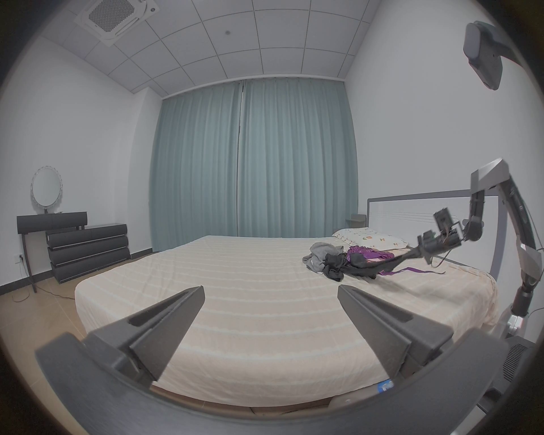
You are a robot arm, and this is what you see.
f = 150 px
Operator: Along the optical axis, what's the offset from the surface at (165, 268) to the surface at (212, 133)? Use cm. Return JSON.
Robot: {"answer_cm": 126}
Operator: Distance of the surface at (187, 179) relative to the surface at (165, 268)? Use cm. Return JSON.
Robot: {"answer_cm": 172}
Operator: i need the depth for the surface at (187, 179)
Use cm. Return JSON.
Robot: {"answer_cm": 200}
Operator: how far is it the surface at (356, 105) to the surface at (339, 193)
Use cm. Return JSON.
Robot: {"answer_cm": 132}
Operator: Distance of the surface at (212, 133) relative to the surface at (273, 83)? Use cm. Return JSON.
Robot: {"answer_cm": 127}
